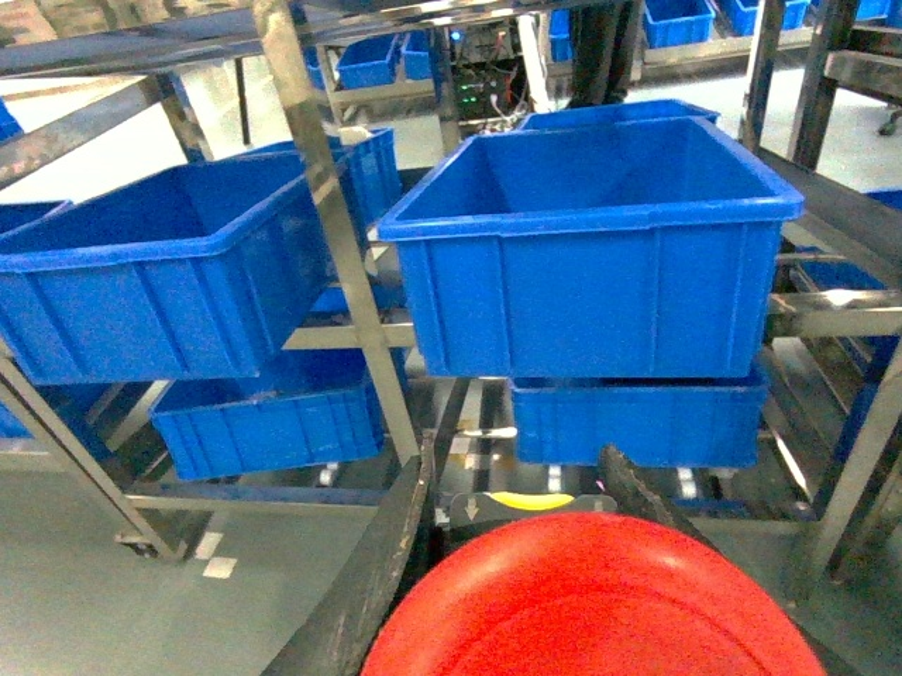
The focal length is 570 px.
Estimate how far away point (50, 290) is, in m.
0.619
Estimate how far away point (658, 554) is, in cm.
7.1
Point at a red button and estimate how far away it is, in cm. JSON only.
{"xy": [591, 606], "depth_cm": 6.5}
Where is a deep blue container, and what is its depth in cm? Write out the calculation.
Pixel: (591, 268)
Endpoints: (395, 247), (777, 247)
Span in the image = 777 - 395 = 382 px
Actual span ≈ 33.7 cm
Depth = focal length · actual span / span in the image = 570 · 33.7 / 382 = 50.3 cm
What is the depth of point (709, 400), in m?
0.952
